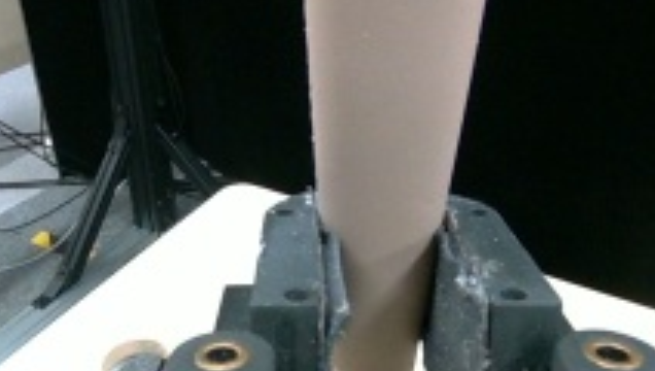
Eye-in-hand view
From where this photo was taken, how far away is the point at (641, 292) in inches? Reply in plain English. Roughly 45.8 inches from the viewpoint.
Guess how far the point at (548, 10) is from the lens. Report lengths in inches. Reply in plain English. Roughly 40.3 inches from the viewpoint.
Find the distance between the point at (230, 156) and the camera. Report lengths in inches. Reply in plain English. The camera is 61.0 inches from the point at (230, 156).
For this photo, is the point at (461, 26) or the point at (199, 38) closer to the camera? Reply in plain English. The point at (461, 26), it seems.
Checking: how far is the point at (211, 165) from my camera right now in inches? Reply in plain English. I'd estimate 62.7 inches.
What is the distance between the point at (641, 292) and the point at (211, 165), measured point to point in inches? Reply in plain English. Straight line: 37.6 inches.
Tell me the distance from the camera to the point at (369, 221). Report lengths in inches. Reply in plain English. I'd estimate 3.5 inches.
